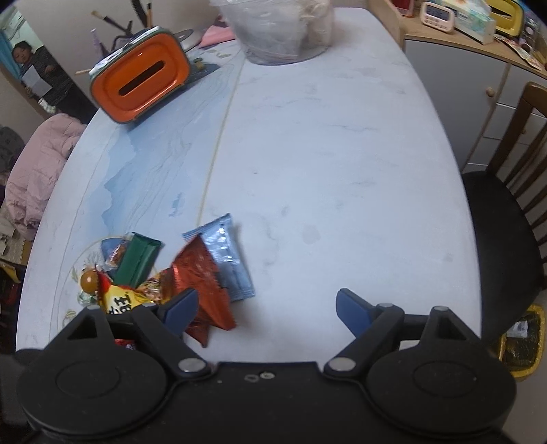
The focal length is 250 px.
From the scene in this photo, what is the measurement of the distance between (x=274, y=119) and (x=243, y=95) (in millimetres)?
95

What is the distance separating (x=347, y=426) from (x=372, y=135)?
1.039 ft

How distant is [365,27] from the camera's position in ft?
1.341

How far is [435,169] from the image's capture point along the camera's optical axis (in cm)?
24.5

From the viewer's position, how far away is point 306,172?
11.28 inches

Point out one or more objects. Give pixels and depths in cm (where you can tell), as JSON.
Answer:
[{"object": "clear bag", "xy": [273, 31]}, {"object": "chair", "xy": [502, 246]}, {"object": "orange tissue box", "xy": [143, 79], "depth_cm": 36.8}]

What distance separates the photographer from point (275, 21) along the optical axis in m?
0.316

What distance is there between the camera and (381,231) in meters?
0.237

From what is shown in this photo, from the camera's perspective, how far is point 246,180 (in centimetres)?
30.3

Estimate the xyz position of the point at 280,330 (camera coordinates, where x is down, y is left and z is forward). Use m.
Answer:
(0.091, -0.011, 0.226)

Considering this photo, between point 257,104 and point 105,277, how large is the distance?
1.048 ft

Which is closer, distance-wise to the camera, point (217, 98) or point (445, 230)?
point (445, 230)

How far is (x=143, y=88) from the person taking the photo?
0.382 meters

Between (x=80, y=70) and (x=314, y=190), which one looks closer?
(x=314, y=190)

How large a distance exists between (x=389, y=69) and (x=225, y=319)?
442 millimetres

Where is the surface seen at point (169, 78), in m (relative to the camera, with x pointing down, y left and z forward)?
(-0.297, 0.191, 0.397)

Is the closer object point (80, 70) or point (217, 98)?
point (217, 98)

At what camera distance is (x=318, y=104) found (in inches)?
12.93
